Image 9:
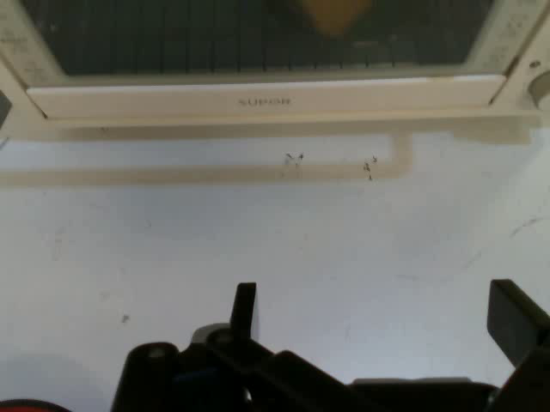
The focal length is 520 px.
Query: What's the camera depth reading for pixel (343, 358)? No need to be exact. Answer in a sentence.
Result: I'd estimate 42 centimeters.
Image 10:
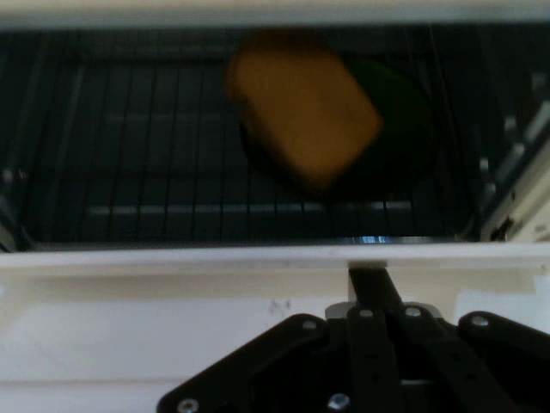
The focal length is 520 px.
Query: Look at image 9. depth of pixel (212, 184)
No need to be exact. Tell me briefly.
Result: Roughly 48 centimeters.
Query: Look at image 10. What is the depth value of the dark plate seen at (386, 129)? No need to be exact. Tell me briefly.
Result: Roughly 45 centimeters.
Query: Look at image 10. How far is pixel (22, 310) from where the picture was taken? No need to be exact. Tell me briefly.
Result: Around 45 centimeters.
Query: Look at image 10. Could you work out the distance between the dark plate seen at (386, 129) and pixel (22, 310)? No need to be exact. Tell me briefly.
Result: Approximately 35 centimeters.
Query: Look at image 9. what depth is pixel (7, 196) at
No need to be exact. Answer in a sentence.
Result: It's roughly 48 centimeters from the lens.
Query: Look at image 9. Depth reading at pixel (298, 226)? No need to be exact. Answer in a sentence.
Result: It's 47 centimeters away.
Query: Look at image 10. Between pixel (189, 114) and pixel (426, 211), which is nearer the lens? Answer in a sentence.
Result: That would be pixel (426, 211).
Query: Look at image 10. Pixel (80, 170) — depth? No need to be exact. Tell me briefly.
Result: Somewhere near 50 centimeters.
